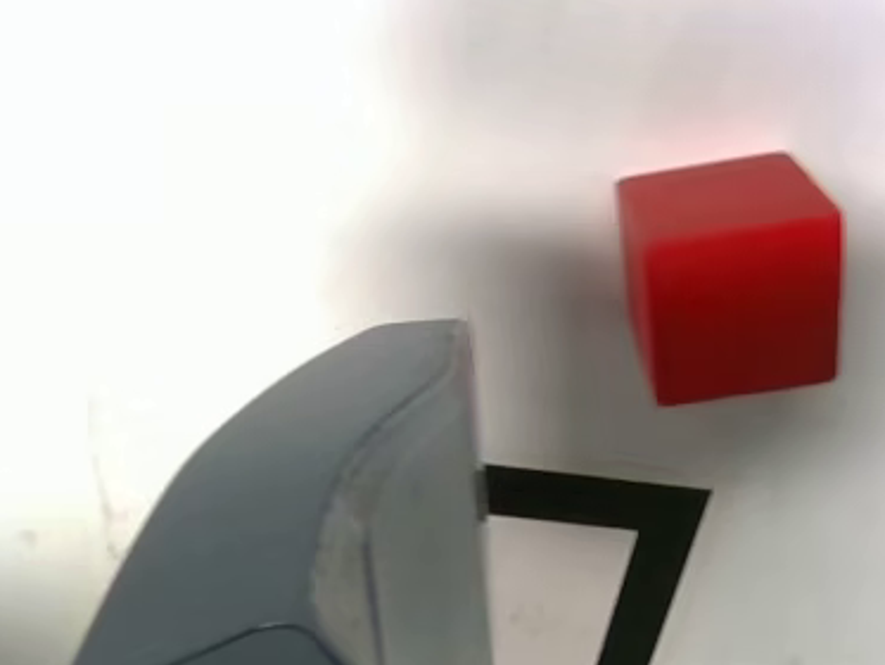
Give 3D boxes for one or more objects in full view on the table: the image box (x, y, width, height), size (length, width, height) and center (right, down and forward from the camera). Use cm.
1. red cube: [617, 152, 225, 254]; [4.2, 4.1, 4.0]; [6.2, -1.4, 21.1] cm

